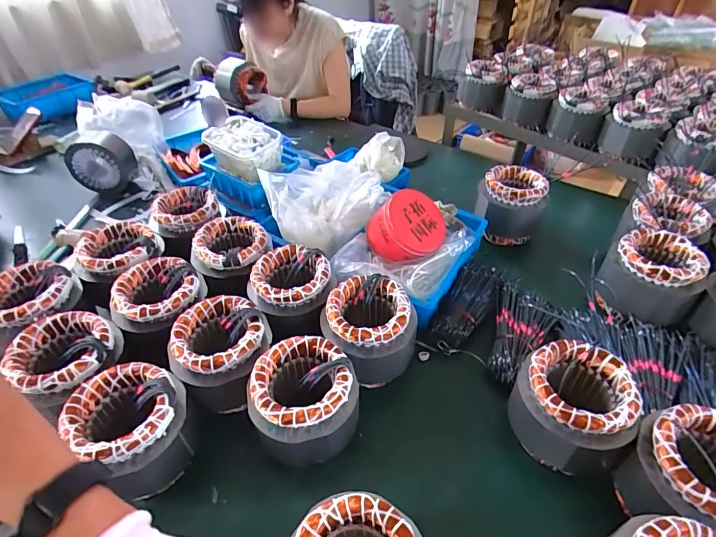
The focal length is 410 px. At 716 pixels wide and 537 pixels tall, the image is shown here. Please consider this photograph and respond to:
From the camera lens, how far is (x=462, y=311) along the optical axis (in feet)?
2.433

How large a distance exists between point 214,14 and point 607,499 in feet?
7.927

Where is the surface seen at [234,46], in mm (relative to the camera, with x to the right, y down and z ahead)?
(-620, -1115, 2044)

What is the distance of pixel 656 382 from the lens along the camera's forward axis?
0.629 m

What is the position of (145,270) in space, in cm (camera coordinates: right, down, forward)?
(-36.9, 0.4, 70.8)

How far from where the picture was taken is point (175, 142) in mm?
1187

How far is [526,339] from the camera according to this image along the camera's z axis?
69.7 cm

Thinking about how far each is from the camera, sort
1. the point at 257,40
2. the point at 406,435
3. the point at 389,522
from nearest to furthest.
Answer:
the point at 389,522
the point at 406,435
the point at 257,40

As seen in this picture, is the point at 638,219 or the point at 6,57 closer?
the point at 638,219

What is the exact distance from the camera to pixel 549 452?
0.548 m

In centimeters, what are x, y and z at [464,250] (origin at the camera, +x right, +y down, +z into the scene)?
(20.8, -3.4, 79.1)

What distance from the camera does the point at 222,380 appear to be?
22.91 inches

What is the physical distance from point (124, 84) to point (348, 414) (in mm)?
1837

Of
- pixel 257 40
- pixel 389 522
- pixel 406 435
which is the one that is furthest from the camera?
pixel 257 40

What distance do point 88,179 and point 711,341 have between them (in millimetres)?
1465

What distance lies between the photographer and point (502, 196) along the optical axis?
0.879 meters

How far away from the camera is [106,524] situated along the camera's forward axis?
1.001 feet

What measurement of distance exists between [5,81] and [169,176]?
131.5cm

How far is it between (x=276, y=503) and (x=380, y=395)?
0.219 metres

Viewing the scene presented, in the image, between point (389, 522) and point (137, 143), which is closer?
point (389, 522)

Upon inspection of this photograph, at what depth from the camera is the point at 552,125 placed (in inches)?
49.47

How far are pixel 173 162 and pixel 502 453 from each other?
1053 mm

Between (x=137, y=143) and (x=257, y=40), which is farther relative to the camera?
(x=257, y=40)
